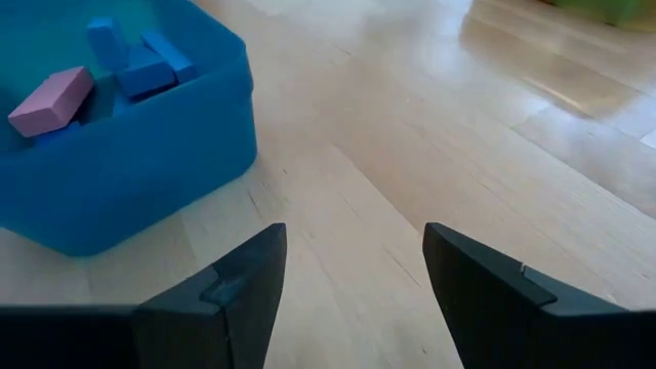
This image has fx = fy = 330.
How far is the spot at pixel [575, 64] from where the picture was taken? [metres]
I'd estimate 0.236 metres.
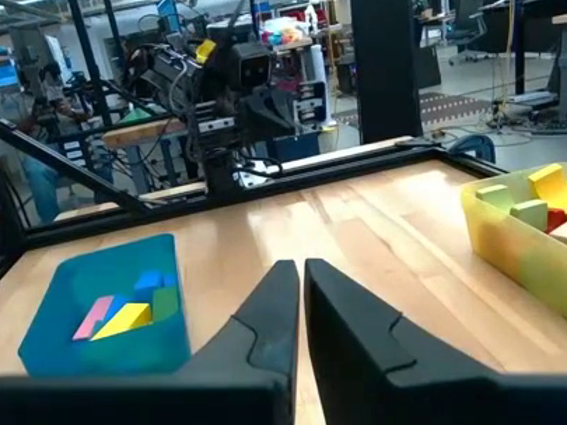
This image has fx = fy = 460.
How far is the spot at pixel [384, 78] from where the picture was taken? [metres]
I'd estimate 3.149 metres.
